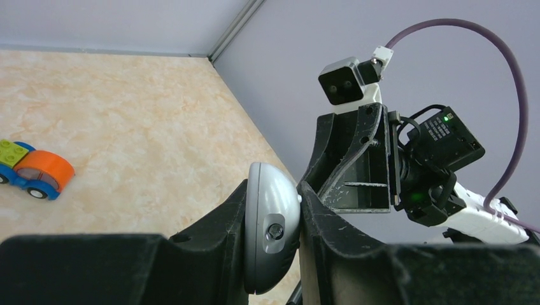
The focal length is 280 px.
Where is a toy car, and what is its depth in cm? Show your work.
Pixel: (34, 169)
Edge pixels: (25, 190), (39, 150)
Size in the image = sqrt((39 - 25)^2 + (190 - 150)^2) = 42 px
True size: about 5.8 cm
Depth = focal length * true size / size in the image = 280 * 5.8 / 42 = 38.7 cm
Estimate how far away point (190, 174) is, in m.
0.62
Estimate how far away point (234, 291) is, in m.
0.07
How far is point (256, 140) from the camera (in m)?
0.87
